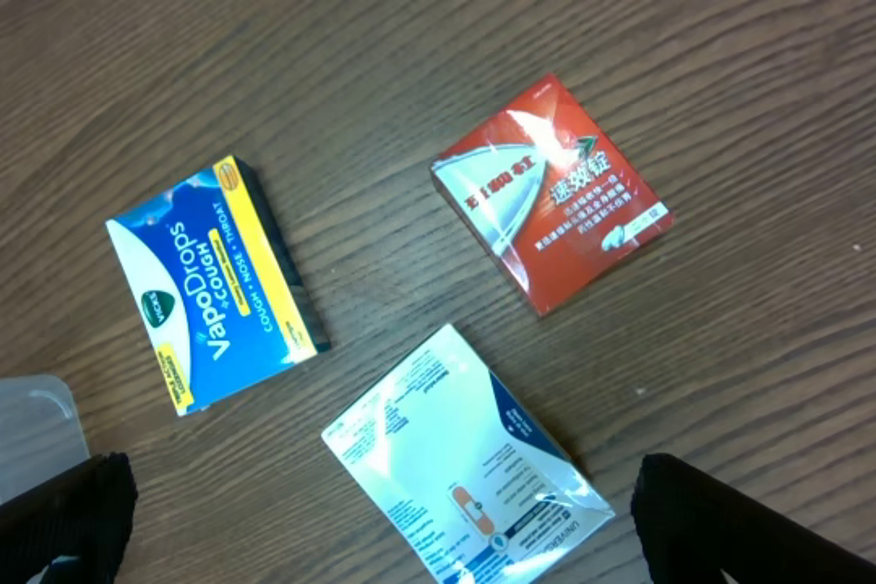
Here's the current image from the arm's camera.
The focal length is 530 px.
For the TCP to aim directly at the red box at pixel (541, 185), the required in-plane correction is 7.3cm to the right and 1.5cm up.
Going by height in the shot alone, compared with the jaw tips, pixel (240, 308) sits higher.
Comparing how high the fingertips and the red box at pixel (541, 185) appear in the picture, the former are lower.
